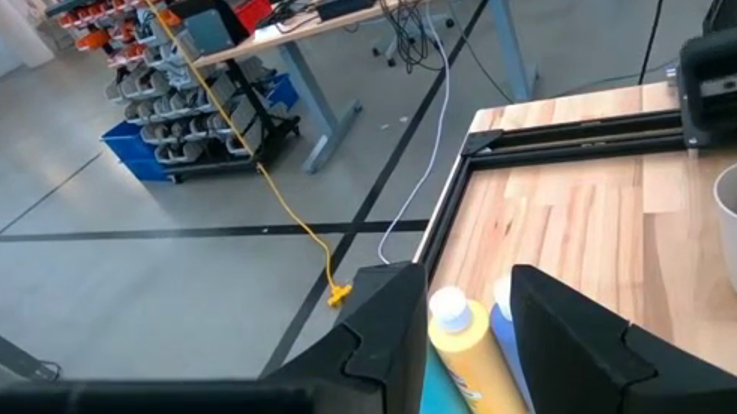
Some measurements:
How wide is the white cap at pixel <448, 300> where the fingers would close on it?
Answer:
0.026 metres
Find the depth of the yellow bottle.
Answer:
0.358 metres
